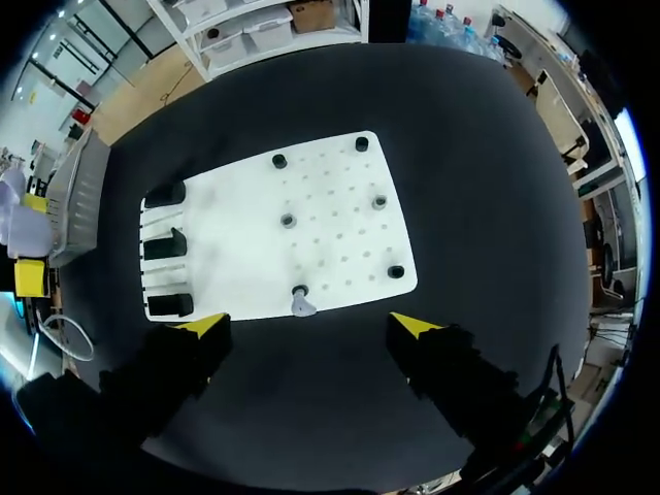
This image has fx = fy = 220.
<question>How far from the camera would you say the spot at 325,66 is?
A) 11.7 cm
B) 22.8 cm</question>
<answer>B) 22.8 cm</answer>
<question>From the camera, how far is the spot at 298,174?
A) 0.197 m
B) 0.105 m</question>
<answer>A) 0.197 m</answer>
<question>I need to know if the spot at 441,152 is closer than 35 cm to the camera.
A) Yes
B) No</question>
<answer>A) Yes</answer>
